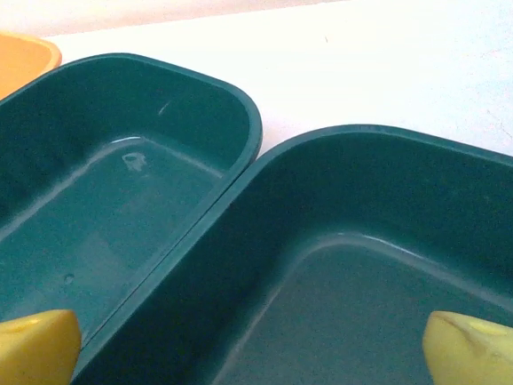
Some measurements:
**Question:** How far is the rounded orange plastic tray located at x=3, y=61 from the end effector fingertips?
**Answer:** It measures 0.347 metres.

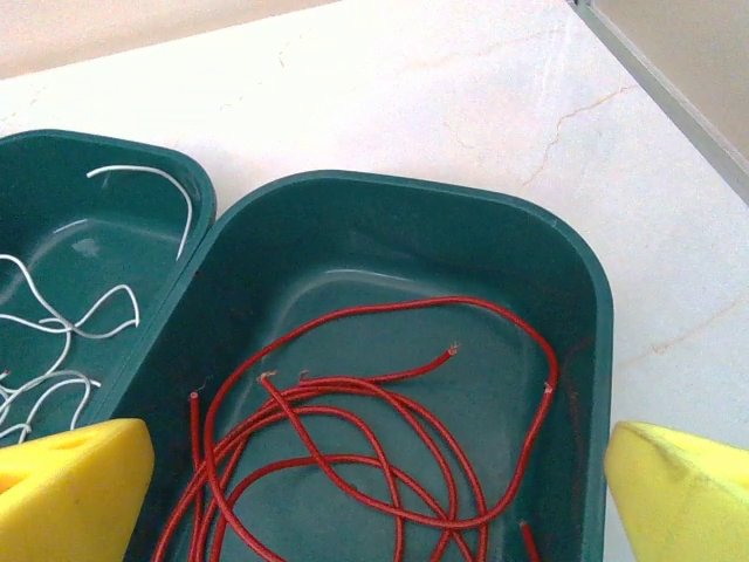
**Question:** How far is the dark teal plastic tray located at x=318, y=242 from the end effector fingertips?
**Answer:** It measures 0.156 metres.

